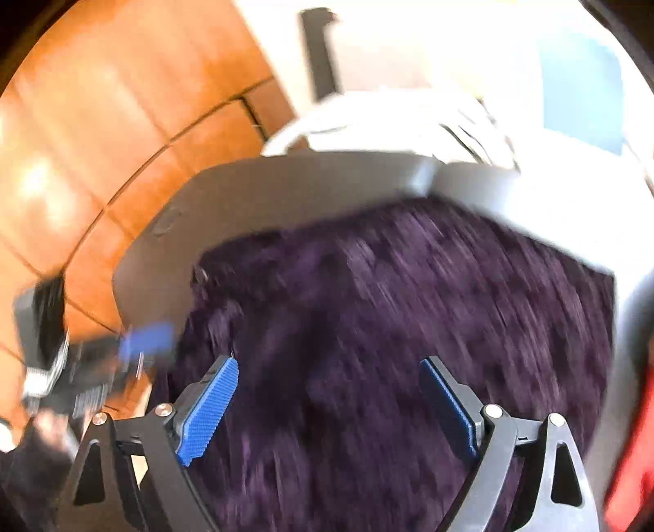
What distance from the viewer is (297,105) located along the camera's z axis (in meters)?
1.287

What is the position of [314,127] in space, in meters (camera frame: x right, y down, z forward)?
(-0.040, -0.524, 0.715)

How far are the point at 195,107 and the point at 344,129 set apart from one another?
0.807 metres

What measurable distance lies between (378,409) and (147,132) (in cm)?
124.0

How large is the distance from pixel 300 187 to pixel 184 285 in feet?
0.928

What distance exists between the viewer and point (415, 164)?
364 millimetres

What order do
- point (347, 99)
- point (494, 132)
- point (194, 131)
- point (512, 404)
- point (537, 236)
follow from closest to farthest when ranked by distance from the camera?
point (512, 404)
point (537, 236)
point (494, 132)
point (347, 99)
point (194, 131)

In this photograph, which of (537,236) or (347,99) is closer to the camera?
(537,236)

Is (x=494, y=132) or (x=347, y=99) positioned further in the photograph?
(x=347, y=99)

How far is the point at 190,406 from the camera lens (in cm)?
7.3

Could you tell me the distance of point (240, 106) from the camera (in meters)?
1.027

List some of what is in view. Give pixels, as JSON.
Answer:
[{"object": "orange tiled floor", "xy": [102, 122]}]

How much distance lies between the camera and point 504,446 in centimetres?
4.9

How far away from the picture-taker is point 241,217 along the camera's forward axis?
1.504ft

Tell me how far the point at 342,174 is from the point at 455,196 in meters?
0.201

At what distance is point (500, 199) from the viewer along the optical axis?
0.271 m

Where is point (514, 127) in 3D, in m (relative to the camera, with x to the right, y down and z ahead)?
(0.558, -0.472, 0.474)

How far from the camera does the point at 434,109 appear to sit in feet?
1.677
